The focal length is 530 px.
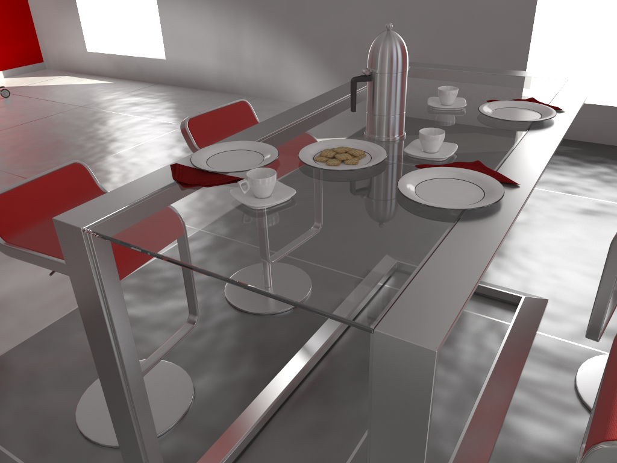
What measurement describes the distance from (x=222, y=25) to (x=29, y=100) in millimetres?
2346

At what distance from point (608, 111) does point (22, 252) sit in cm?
413

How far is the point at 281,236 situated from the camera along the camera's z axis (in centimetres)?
97

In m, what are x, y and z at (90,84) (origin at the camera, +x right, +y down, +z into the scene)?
(-2.68, -1.81, 6.58)

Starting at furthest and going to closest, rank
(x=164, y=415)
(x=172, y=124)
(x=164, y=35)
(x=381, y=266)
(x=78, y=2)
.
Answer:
(x=78, y=2)
(x=164, y=35)
(x=172, y=124)
(x=164, y=415)
(x=381, y=266)

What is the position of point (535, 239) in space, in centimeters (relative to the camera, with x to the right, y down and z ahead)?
(124, 4, 291)

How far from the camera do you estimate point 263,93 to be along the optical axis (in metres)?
5.71

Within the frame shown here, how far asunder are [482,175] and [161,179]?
719mm

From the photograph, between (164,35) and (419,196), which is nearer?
(419,196)

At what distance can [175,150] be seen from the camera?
436 cm

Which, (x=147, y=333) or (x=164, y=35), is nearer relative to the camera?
(x=147, y=333)

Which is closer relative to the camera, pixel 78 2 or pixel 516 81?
pixel 516 81

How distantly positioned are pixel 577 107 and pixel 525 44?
2.90 meters

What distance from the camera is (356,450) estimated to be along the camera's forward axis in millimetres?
1750

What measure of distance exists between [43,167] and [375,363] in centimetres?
402

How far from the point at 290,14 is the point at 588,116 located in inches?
111

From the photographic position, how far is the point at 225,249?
939 millimetres

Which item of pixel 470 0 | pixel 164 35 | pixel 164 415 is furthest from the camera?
pixel 164 35

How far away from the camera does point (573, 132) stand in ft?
14.0

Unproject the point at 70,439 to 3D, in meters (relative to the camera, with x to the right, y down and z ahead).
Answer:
(-0.81, 0.71, 1.83)

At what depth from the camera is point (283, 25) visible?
523cm

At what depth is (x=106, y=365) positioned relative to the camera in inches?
48.2

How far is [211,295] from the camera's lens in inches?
100
